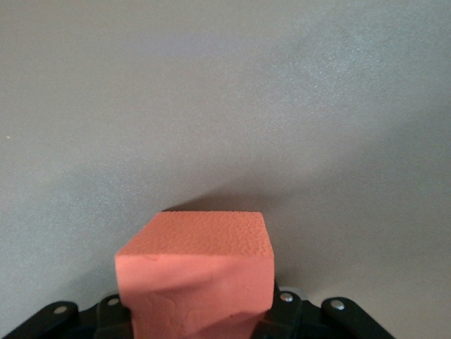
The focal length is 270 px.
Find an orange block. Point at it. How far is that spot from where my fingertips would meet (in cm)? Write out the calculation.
Where the fingertips would meet: pixel (209, 270), depth: about 16.4 cm
Orange block: pixel (194, 273), depth: about 10.0 cm
Forward = object depth - fingertip depth = 10.0 - 16.4 = -6.4 cm
Right of the fingertips: about -0.1 cm
Down from the fingertips: about -2.2 cm
Total distance = sqrt(forward^2 + right^2 + down^2) = sqrt((-6.4)^2 + (-0.1)^2 + (-2.2)^2) = 6.8 cm
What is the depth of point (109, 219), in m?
0.161
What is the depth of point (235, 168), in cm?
15.3
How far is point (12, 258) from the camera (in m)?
0.168
